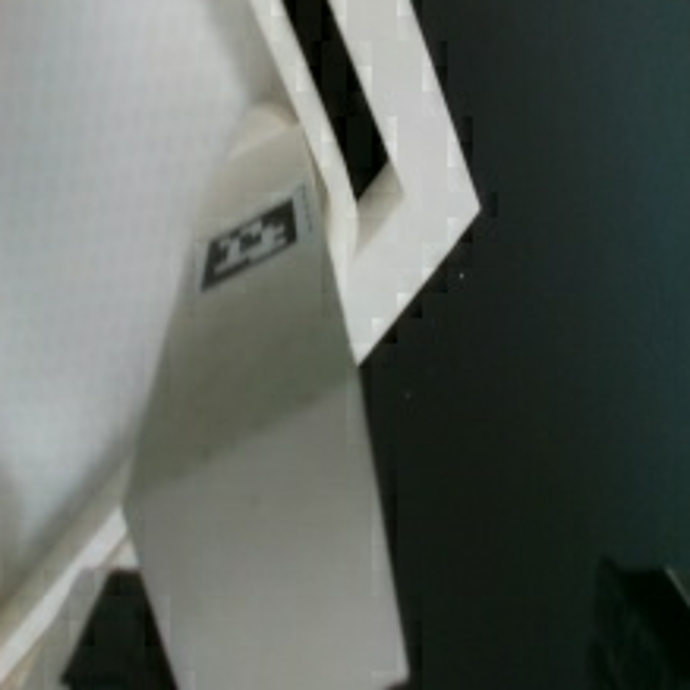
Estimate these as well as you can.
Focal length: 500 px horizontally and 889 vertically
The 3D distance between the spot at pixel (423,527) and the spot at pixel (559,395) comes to seven centimetres.
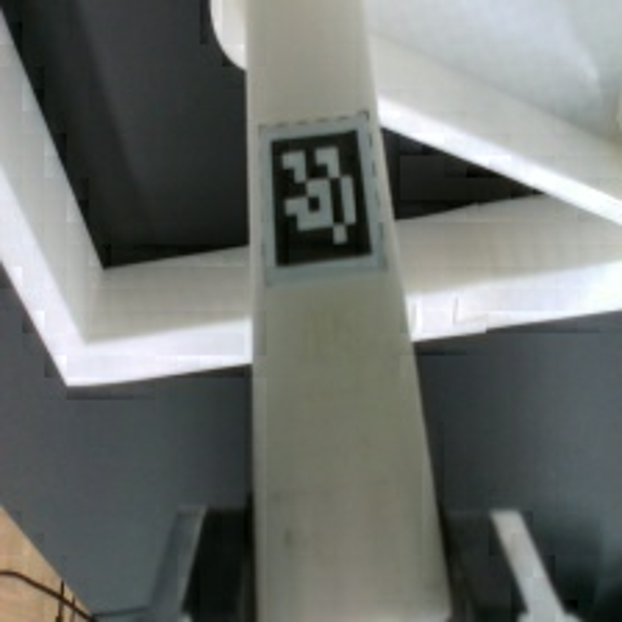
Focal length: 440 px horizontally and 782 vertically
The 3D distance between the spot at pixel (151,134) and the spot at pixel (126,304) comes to six centimetres.
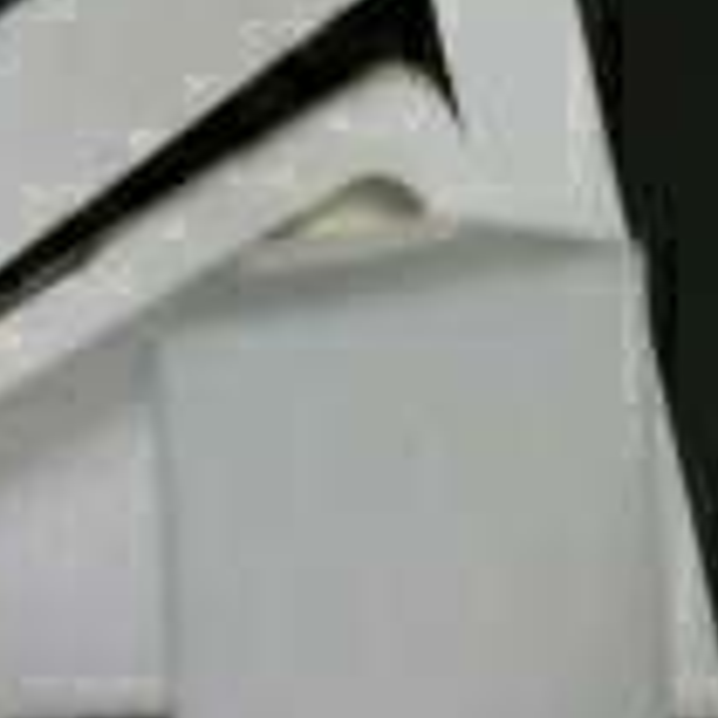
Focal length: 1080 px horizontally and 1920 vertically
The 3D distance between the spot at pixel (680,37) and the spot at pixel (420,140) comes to six centimetres.
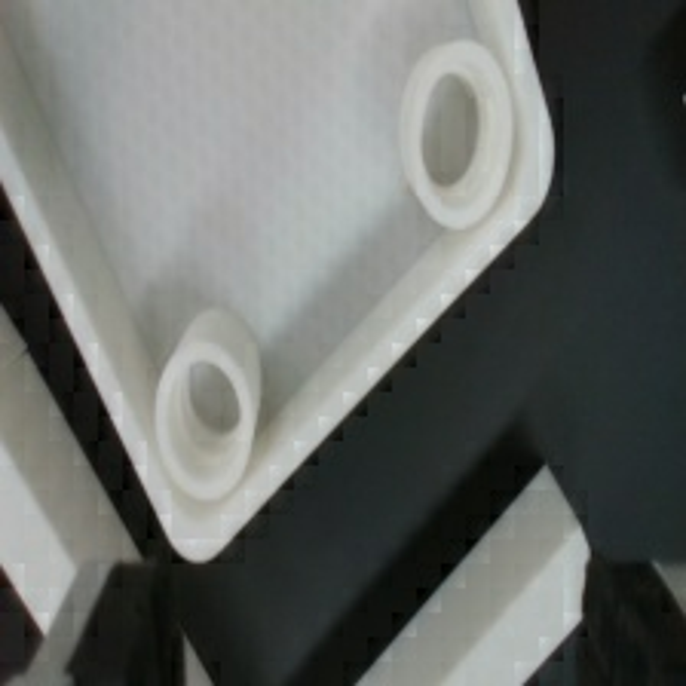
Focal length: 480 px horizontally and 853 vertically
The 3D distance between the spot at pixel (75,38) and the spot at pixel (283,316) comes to nine centimetres.
